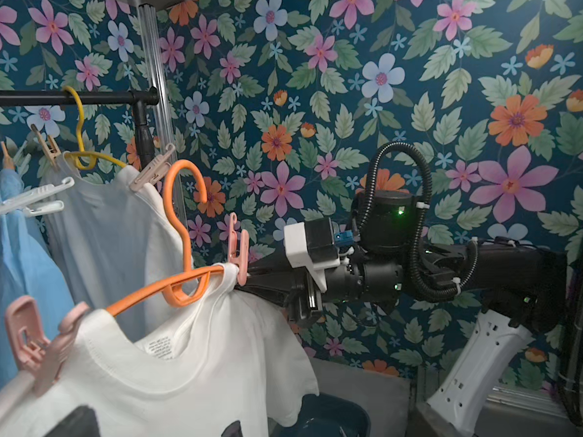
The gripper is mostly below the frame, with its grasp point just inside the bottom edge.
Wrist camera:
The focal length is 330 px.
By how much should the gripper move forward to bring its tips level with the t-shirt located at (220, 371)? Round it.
~17 cm
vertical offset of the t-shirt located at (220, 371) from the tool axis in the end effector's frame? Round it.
down: 17 cm
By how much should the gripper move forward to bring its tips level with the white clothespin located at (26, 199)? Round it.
~25 cm
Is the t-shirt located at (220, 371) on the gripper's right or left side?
left
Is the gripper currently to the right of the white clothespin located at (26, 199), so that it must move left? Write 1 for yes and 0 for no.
1
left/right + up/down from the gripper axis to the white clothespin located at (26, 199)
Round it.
left: 23 cm, then down: 3 cm
